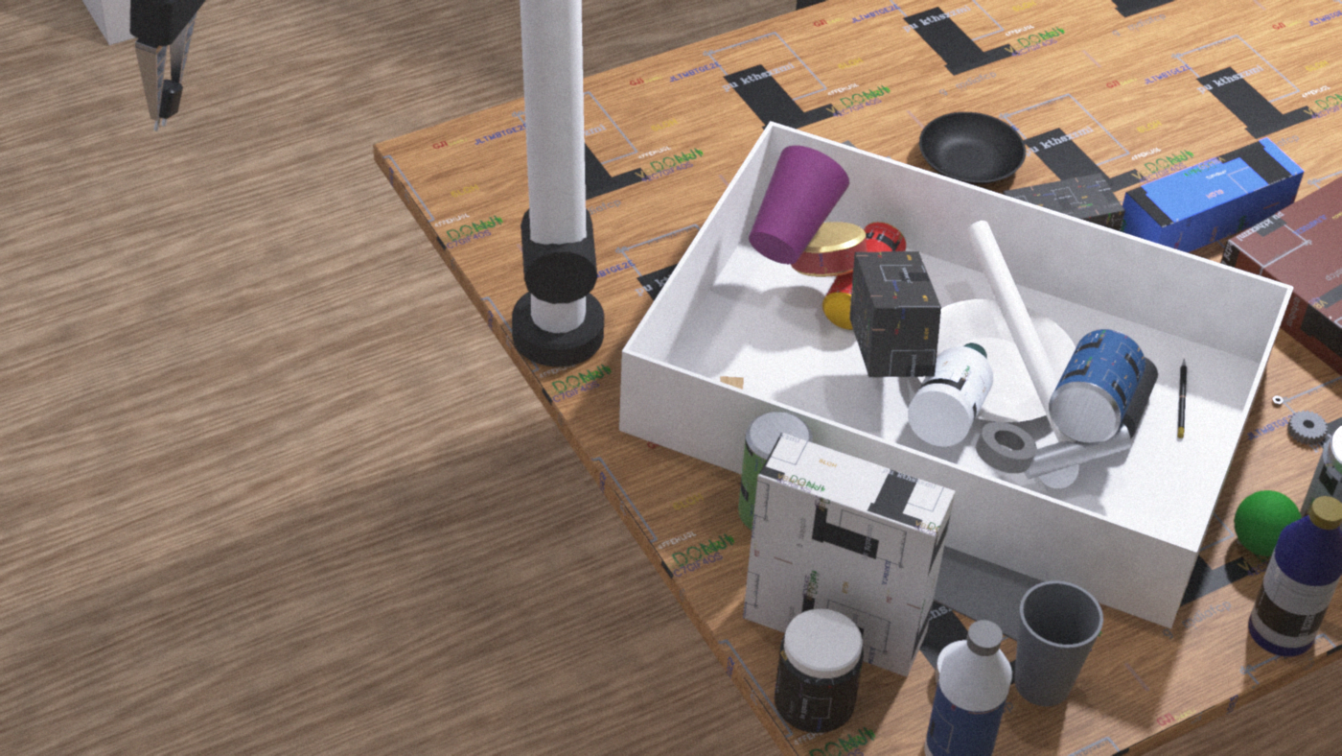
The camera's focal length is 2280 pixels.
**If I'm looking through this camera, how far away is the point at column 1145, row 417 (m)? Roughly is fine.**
2.4 meters

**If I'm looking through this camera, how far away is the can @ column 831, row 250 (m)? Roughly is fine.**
2.5 meters

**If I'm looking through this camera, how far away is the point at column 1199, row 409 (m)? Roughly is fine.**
2.4 meters

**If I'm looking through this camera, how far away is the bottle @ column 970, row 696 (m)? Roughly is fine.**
2.0 meters

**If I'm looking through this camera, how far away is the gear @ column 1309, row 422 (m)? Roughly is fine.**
2.4 meters

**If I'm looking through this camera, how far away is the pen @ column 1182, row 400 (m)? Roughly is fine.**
2.4 meters

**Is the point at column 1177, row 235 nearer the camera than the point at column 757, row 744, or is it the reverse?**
The point at column 1177, row 235

